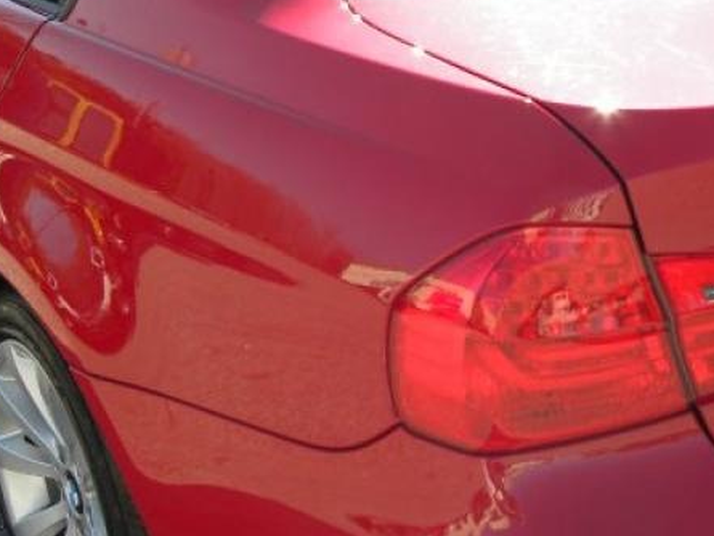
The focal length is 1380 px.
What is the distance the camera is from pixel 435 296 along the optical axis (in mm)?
1521

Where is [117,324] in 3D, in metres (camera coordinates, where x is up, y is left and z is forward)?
(-0.08, 0.33, 1.96)

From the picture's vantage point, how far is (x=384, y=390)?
1.58 metres

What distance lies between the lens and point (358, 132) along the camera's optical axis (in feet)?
5.32

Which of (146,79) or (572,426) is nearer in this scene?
(572,426)

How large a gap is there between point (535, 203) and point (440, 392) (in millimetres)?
239

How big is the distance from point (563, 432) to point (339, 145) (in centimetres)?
43

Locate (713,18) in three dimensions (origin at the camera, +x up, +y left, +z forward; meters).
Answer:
(0.33, -0.47, 1.78)

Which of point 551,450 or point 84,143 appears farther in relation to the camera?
point 84,143

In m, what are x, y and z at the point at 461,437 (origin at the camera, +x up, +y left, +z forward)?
(-0.19, -0.12, 1.54)

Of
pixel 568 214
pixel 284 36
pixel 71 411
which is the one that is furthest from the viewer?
pixel 71 411

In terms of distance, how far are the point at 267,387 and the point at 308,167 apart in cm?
28

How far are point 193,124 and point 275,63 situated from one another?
143 millimetres

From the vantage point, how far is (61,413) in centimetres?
226

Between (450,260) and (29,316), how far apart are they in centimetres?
97

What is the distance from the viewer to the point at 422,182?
5.06ft

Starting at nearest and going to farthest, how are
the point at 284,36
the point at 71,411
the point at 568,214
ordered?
the point at 568,214 → the point at 284,36 → the point at 71,411

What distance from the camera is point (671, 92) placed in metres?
1.56

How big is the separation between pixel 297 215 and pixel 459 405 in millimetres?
306

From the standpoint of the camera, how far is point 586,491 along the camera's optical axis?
59.7 inches

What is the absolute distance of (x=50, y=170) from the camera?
2.09m

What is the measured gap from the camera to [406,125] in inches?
62.5

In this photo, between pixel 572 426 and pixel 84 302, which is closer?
pixel 572 426
